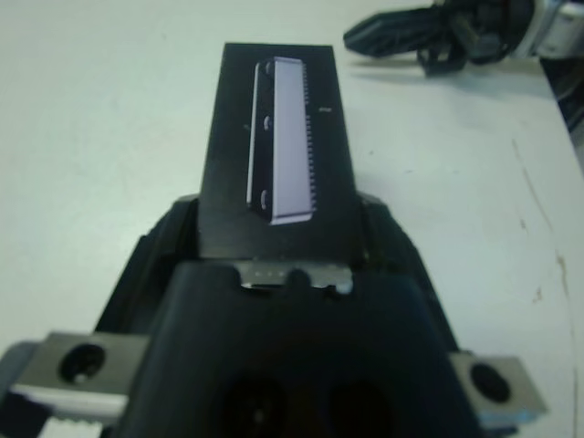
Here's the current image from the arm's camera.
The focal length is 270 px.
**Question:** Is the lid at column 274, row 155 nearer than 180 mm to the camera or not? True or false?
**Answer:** true

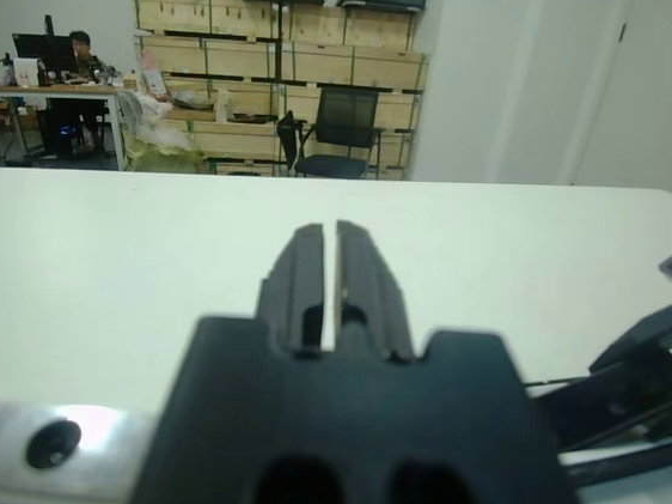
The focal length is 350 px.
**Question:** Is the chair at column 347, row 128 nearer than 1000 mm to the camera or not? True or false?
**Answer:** false

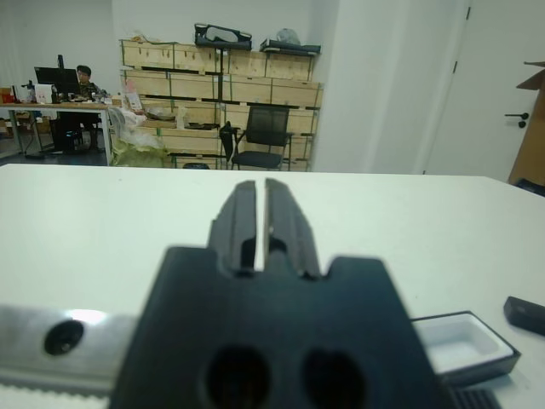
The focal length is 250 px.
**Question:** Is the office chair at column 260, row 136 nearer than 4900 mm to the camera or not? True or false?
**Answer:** true

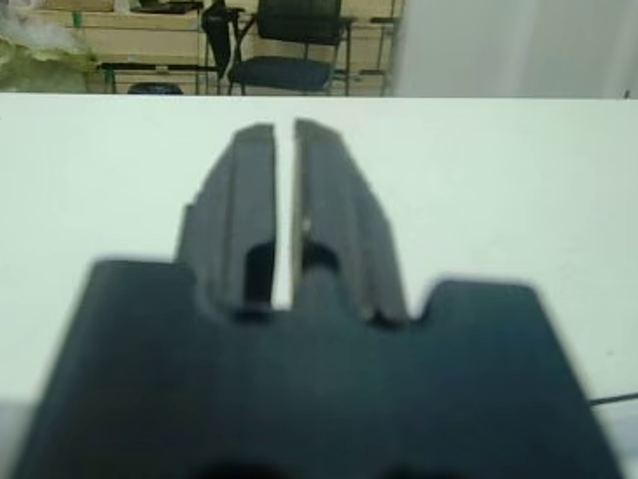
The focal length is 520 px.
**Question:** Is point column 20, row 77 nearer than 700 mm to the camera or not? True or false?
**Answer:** false

